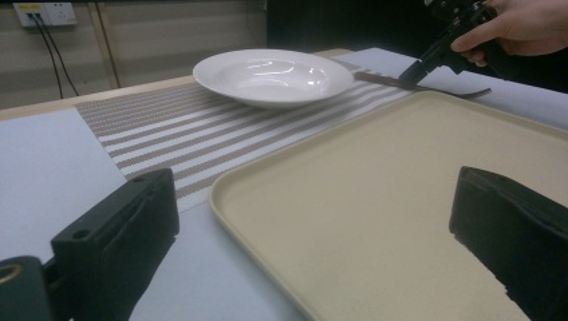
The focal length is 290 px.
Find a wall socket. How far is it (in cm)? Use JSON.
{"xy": [55, 19], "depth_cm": 109.2}
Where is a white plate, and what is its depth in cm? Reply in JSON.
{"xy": [271, 78], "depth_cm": 44.4}
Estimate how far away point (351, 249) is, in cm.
19.2
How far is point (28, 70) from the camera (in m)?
1.106
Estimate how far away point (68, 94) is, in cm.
123.1
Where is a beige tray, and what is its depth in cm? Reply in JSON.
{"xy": [334, 209], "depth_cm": 22.2}
